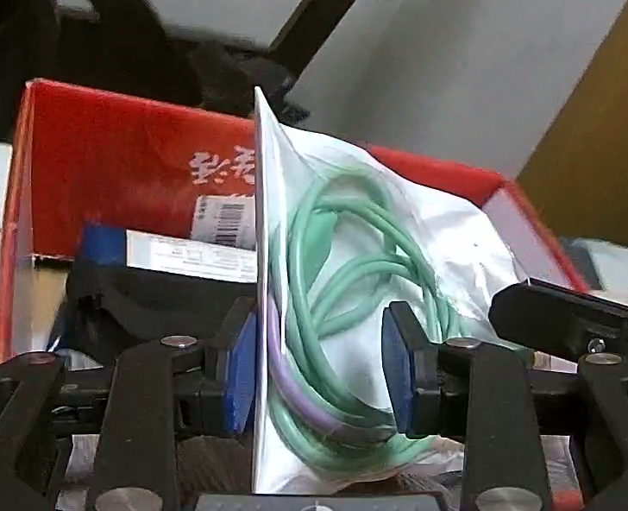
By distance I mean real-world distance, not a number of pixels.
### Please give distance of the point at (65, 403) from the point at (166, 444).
2.5 centimeters

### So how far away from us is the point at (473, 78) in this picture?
98.9 centimeters

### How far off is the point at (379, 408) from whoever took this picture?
15.6 centimeters

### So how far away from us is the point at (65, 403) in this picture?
9.1 centimeters

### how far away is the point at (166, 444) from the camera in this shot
7.5 centimeters

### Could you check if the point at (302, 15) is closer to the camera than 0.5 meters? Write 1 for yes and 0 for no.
0

